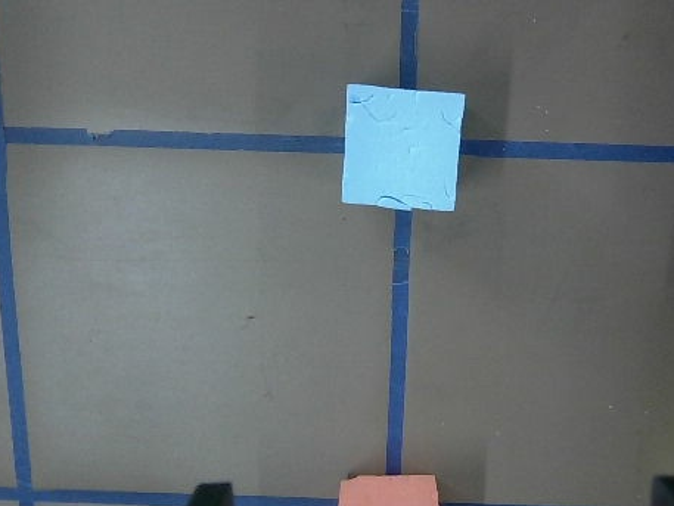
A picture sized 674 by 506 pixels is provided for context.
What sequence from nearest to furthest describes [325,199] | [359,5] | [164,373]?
[359,5] → [325,199] → [164,373]

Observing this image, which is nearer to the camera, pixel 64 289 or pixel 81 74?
pixel 81 74

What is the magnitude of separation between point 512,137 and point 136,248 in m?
0.239

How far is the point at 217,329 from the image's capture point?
441 millimetres

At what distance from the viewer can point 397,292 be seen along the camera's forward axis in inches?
16.79

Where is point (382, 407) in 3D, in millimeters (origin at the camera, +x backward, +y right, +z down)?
(-443, 30, 100)

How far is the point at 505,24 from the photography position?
15.23 inches

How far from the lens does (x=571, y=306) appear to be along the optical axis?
419mm

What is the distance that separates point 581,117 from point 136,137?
264 mm

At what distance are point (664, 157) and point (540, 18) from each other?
0.110 metres

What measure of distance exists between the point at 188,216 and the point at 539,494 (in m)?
0.291

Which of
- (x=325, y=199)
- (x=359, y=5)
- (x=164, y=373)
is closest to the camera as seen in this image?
(x=359, y=5)

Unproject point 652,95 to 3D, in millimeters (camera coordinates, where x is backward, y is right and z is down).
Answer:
(-388, 184, -92)

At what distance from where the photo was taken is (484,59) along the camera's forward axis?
0.392 m

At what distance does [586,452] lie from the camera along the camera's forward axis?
0.439 m

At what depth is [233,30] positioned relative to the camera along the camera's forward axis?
0.401 m

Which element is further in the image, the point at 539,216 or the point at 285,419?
the point at 285,419

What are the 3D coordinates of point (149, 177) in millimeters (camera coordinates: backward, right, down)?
(-423, -113, -45)

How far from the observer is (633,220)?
0.404 meters

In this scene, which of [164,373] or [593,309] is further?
[164,373]

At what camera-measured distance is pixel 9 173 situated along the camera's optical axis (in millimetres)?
430

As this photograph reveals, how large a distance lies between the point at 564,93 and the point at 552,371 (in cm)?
17.3

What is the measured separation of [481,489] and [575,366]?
0.341 ft
